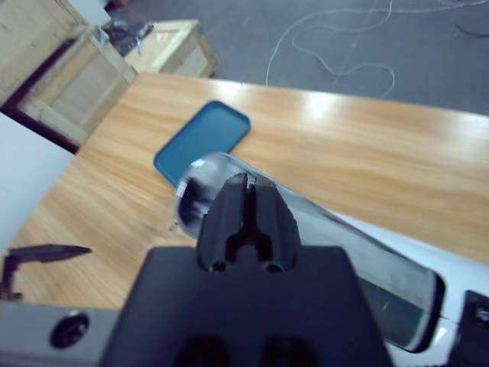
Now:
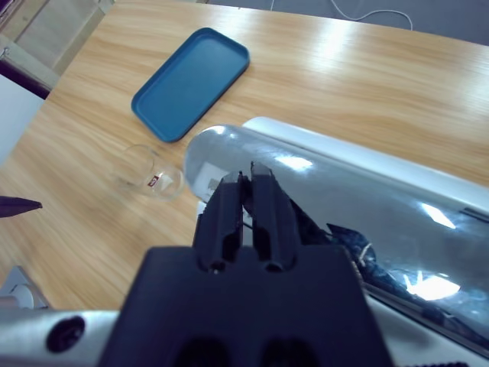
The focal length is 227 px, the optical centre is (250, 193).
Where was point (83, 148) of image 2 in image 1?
[110, 197]
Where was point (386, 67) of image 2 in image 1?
[359, 130]
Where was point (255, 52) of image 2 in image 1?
[255, 119]
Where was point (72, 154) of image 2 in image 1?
[100, 202]
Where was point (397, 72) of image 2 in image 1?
[368, 133]
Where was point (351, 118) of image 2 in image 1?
[334, 171]
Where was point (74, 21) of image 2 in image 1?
[101, 87]
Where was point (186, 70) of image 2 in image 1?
[198, 133]
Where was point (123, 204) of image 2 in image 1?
[143, 246]
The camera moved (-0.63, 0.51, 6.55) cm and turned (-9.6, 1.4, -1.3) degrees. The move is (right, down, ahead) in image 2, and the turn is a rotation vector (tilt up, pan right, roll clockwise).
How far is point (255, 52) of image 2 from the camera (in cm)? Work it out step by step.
Same point in image 1: (255, 119)
Lens distortion: small
With the camera's turn undone = (255, 119) rotated by (9.6, -1.4, 1.3) degrees = (252, 74)
Parallax in y = 74 - 52 = 22 px
Pixels from centre = 74 - 193 = -119 px
Depth = (focal length * move down - pixels from centre * move ahead) / parallax = (227 * 0.51 - (-119) * 6.55) / 22 = (115.77 - (-779.45)) / 22 = 895.22 / 22 = 40.7 cm
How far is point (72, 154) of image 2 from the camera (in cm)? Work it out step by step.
Same point in image 1: (100, 202)
Lens distortion: small
With the camera's turn undone = (100, 202) rotated by (9.6, -1.4, 1.3) degrees = (91, 160)
Parallax in x = 91 - 72 = 19 px
Pixels from centre = 91 - 250 = -159 px
Depth = (focal length * move right - pixels from centre * move ahead) / parallax = (227 * (-0.63) - (-159) * 6.55) / 19 = (-143.01 - (-1041.45)) / 19 = 898.44 / 19 = 47.3 cm
